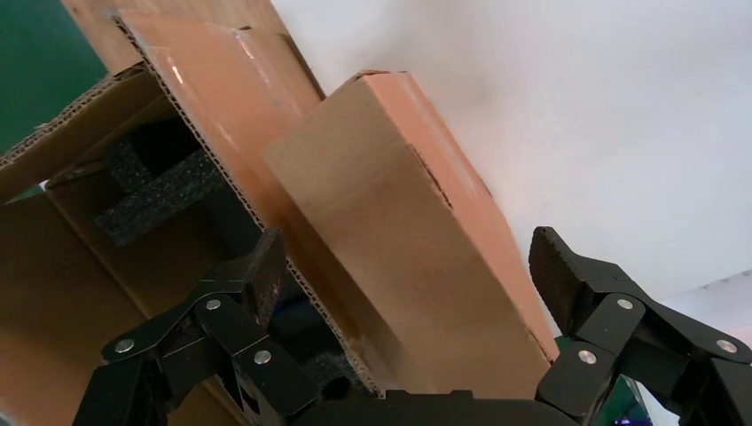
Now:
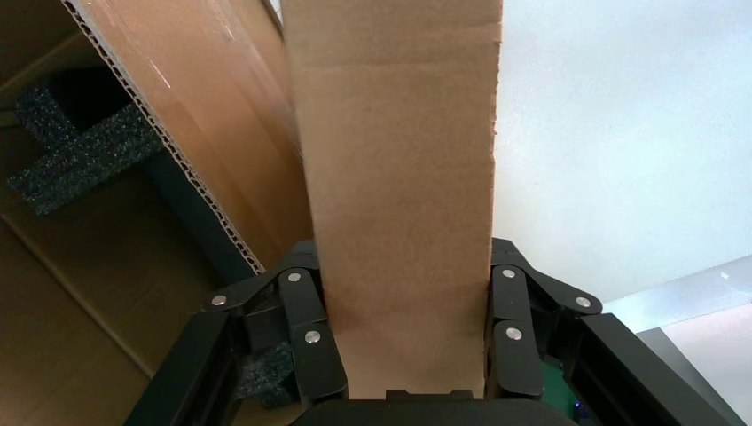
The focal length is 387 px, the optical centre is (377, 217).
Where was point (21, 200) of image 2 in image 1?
[104, 234]
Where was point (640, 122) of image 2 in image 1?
[639, 144]
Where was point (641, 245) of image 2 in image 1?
[651, 256]
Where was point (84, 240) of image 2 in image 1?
[151, 266]
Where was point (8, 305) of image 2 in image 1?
[97, 322]
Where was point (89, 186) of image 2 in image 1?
[159, 221]
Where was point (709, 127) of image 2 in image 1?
[705, 145]
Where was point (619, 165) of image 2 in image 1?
[622, 183]
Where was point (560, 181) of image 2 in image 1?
[568, 200]
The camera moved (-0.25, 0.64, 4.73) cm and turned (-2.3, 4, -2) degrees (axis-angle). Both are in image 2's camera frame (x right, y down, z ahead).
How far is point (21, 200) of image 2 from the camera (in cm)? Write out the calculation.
Match in image 1: (104, 234)
Lens distortion: small
Corrected for the turn = (104, 234) rotated by (2.3, -4, 2) degrees = (61, 208)
Parallax in x = 61 - 21 = 40 px
Pixels from centre = 61 - 377 = -316 px
Depth = (focal length · move right - pixels from centre · move ahead) / parallax = (387 · (-0.25) - (-316) · 4.73) / 40 = (-96.75 - (-1494.68)) / 40 = 1397.93 / 40 = 34.9 cm
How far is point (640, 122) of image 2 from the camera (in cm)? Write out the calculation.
Match in image 1: (639, 144)
Lens distortion: small
Corrected for the turn = (639, 144) rotated by (2.3, -4, 2) degrees = (606, 140)
Parallax in x = 606 - 640 = -34 px
Pixels from centre = 606 - 377 = 229 px
Depth = (focal length · move right - pixels from centre · move ahead) / parallax = (387 · (-0.25) - 229 · 4.73) / (-34) = (-96.75 - 1083.17) / (-34) = -1179.92 / (-34) = 34.7 cm
